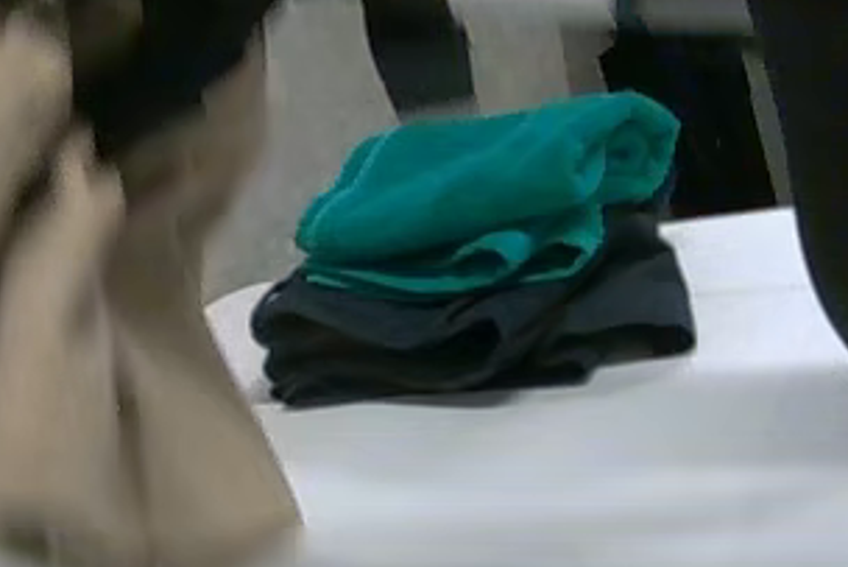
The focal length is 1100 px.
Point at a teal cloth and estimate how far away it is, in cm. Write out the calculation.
Location: (442, 208)
Edges: (300, 230), (667, 172)
Size in the image = √((667 - 300)² + (230 - 172)²) = 372 px
Real size ≈ 22.6 cm
Depth = focal length · real size / size in the image = 1100 · 22.6 / 372 = 66.8 cm
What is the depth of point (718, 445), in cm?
49.7
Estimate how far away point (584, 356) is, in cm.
59.8
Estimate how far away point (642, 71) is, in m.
1.916
